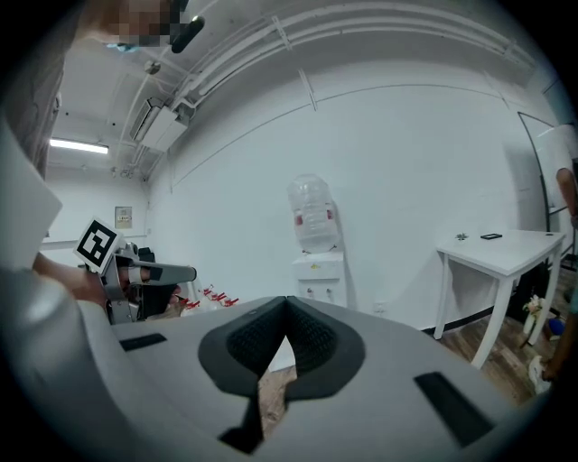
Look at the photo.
Question: What is the depth value of the point at (329,139)?
Answer: 96.8 centimetres

Question: What is the depth value of the point at (348,265)?
Answer: 94.4 centimetres

Question: What is the depth value of the point at (227,113)?
Answer: 143.9 centimetres

Question: What is the depth value of the point at (227,189)?
Answer: 141.2 centimetres

Question: What is the depth value of the point at (185,268)?
Answer: 18.2 centimetres

Question: What is the depth value of the point at (363,300)?
Answer: 89.5 centimetres

Question: Estimate the real-world distance between the point at (329,139) and the point at (227,113).
Answer: 152.7 centimetres

Question: Along the viewing direction, how far away is the point at (396,247)?
Answer: 80.7 centimetres

